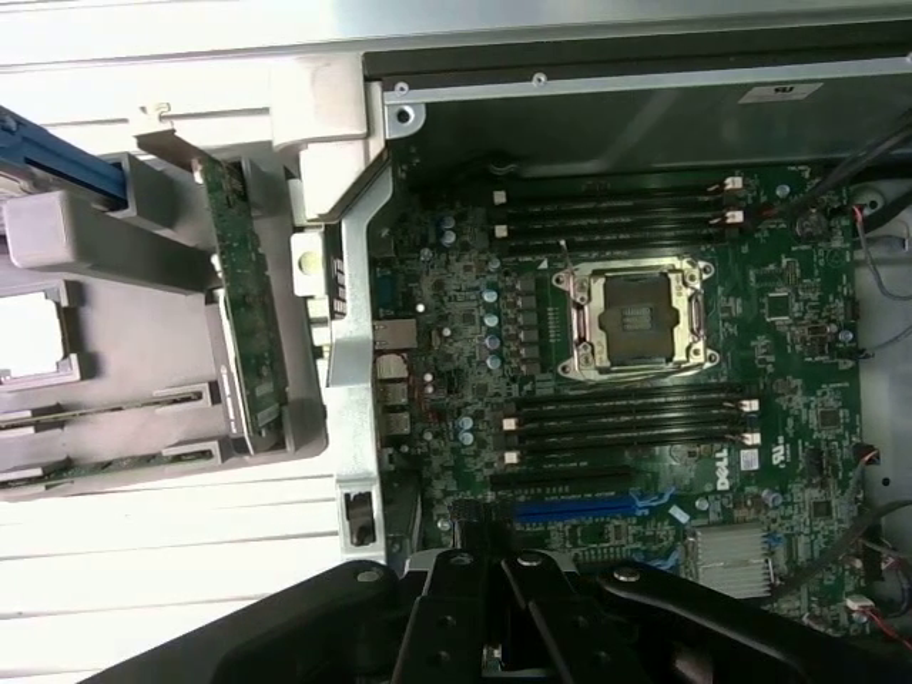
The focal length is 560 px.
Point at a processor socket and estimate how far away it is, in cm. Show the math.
Position in the image: (637, 328)
Edge pixels: (570, 323), (702, 315)
Size in the image = √((702 − 570)² + (323 − 315)²) = 132 px
Physical size ≈ 8.4 cm
Depth = focal length × physical size ÷ size in the image = 560 × 8.4 ÷ 132 = 35.6 cm
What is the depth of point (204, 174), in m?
0.282
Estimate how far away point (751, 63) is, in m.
0.203
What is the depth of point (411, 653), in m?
0.075
